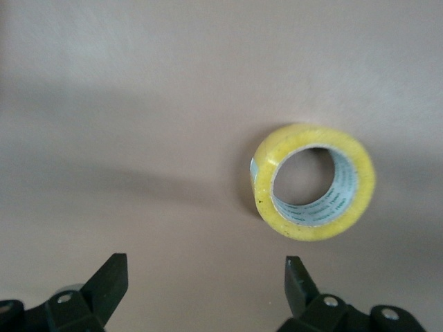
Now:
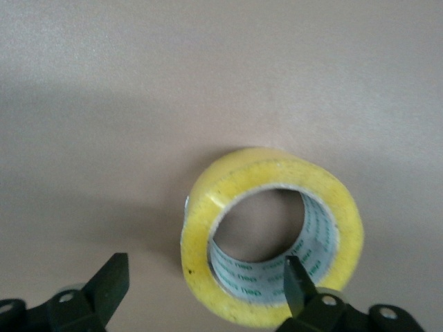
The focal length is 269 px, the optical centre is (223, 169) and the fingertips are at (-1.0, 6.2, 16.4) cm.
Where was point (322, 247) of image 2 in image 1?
[346, 189]
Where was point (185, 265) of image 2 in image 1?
[257, 197]
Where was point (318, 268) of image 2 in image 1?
[344, 202]
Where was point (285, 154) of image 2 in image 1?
[321, 126]
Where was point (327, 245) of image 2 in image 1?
[350, 187]
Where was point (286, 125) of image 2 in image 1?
[321, 106]
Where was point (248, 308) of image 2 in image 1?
[297, 227]
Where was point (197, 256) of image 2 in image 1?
[265, 191]
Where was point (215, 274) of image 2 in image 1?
[275, 205]
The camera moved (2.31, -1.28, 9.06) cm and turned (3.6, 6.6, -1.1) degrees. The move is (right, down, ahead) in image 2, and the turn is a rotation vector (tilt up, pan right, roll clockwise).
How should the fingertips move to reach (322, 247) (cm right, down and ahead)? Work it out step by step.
Same point in image 1: (346, 189)
Lens distortion: small
Without the rotation = (346, 189) rotated by (-3.6, -6.6, 1.1) degrees = (310, 207)
Shift in y = 207 - 247 = -40 px
Pixels from centre = 207 - 169 = 38 px
Depth = (focal length * move down - pixels from centre * move ahead) / shift = (269 * (-1.28) - 38 * 9.06) / (-40) = (-344.32 - 344.28) / (-40) = -688.6 / (-40) = 17.2 cm
Right of the camera = (x - centre x) * depth / focal length = (322 - 223) * 17.2 / 269 = 6.3 cm
Down from the camera = (y - centre y) * depth / focal length = (247 - 169) * 17.2 / 269 = 5.0 cm
From the fingertips = (right, down, depth) - fingertips = (6.3, 5.0, 17.2) - (-1.0, 6.2, 16.4) = (7.3, -1.2, 0.8) cm
Between the fingers? no
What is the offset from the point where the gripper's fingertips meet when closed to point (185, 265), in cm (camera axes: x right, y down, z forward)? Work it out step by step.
Same point in image 1: (257, 197)
Lens distortion: small
Without the rotation = (257, 197) rotated by (-3.6, -6.6, 1.1) degrees = (225, 214)
Shift in y = 214 - 265 = -51 px
Pixels from centre = 214 - 169 = 45 px
Depth = (focal length * move down - pixels from centre * move ahead) / shift = (269 * (-1.28) - 45 * 9.06) / (-51) = (-344.32 - 407.7) / (-51) = -752.02 / (-51) = 14.7 cm
Right of the camera = (x - centre x) * depth / focal length = (185 - 223) * 14.7 / 269 = -2.1 cm
Down from the camera = (y - centre y) * depth / focal length = (265 - 169) * 14.7 / 269 = 5.2 cm
From the fingertips = (right, down, depth) - fingertips = (-2.1, 5.2, 14.7) - (-1.0, 6.2, 16.4) = (-1.1, -1.0, -1.7) cm
Between the fingers? maybe
